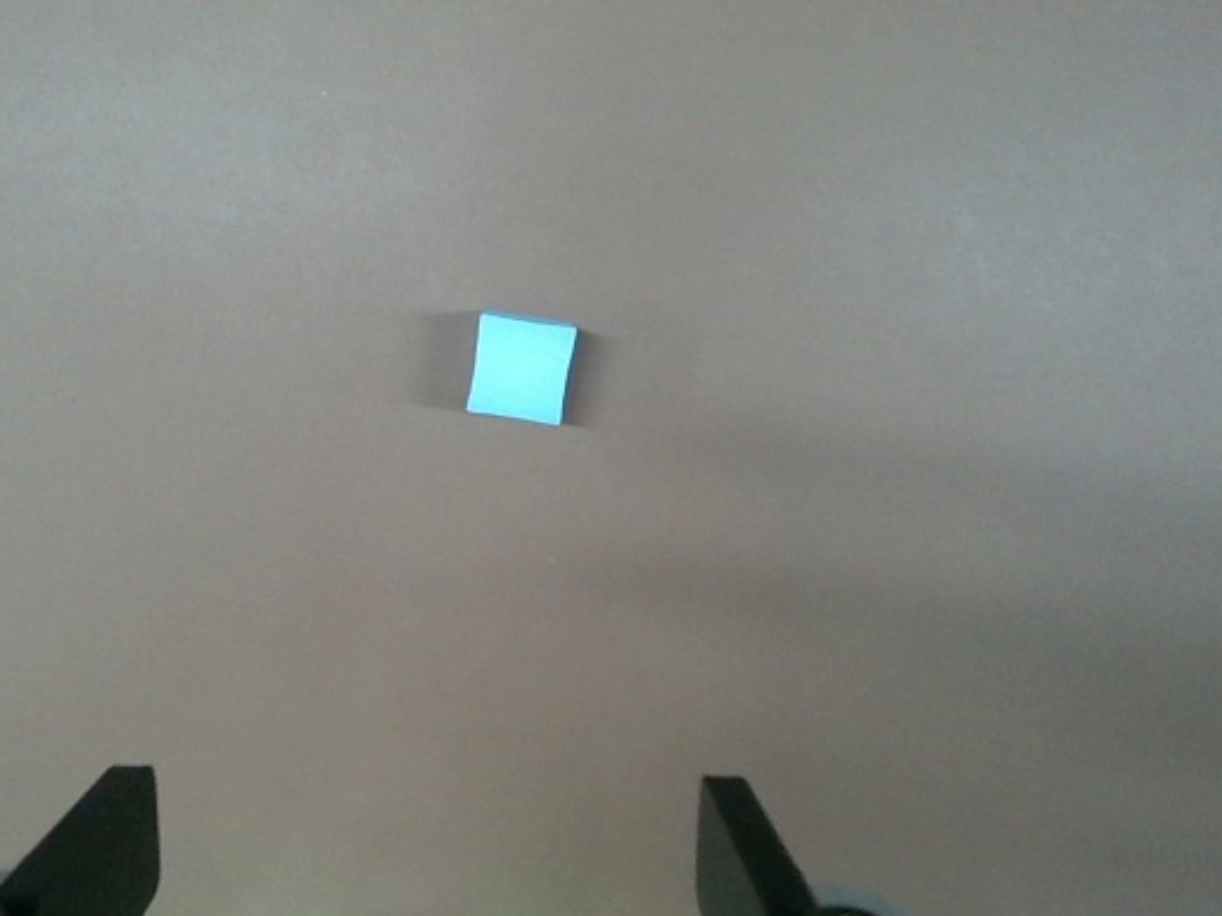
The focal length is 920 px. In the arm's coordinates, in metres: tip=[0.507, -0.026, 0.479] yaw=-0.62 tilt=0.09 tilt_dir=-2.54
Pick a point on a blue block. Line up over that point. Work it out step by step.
Blue block: at (520, 371)
Spot straight below the gripper: (494, 445)
Gap right in the image ~ 0.018 m
Gap up in the image ~ 0.055 m
Image right, in the arm's axes = (cos(yaw), sin(yaw)) = (cos(-0.62), sin(-0.62)) = (0.814, -0.581)
Image up, in the arm's axes = (-sin(yaw), cos(yaw)) = (0.581, 0.814)
Move = gap right * image right + gap up * image up = 0.018 * (0.814, -0.581) + 0.055 * (0.581, 0.814) = (0.047, 0.034) m
Goal = tip + move = (0.507, -0.026) + (0.047, 0.034) = (0.554, 0.008) m
Distance to move = sqrt(0.047**2 + 0.034**2) = 0.058 m
Lined up to begin with (within 0.02 m)? 0.058 >= 0.02, so no
